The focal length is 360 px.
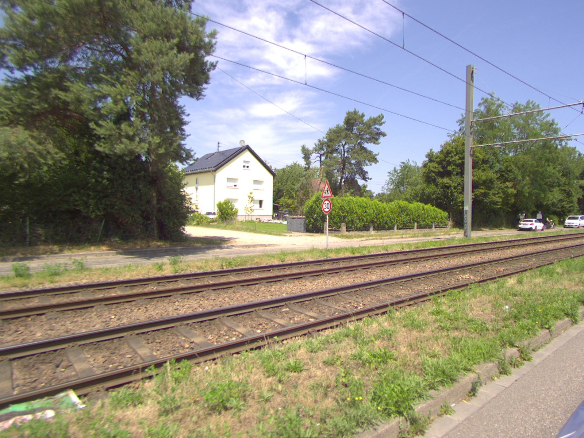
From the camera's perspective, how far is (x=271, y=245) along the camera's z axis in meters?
20.2

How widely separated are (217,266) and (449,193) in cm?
3283

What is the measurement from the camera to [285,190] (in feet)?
196

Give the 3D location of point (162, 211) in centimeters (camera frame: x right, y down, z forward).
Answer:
(-646, -34, 1853)

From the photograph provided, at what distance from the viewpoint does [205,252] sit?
1610 centimetres

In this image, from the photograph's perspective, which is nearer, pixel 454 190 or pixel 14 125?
pixel 14 125

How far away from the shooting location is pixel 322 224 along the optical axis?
90.9ft

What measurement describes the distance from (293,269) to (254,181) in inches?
1771

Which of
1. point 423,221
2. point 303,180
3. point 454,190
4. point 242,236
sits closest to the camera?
point 242,236

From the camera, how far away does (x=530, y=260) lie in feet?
45.0

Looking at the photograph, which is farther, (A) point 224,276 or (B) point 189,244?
(B) point 189,244

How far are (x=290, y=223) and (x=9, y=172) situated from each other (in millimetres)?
20020

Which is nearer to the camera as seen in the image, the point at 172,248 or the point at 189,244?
the point at 172,248

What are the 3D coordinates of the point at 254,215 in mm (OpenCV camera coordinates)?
(-5646, -531, 55317)

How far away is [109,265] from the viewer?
11.7m

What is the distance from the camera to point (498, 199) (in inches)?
1496

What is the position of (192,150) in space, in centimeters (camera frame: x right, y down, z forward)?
(-396, -266, 1472)

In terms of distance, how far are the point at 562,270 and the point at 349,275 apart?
17.4ft

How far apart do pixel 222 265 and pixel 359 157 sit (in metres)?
42.3

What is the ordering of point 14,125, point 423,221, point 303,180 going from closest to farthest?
point 14,125 < point 423,221 < point 303,180

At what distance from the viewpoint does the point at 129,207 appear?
56.7ft

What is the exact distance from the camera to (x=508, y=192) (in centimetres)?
3841

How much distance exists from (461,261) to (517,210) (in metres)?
42.1
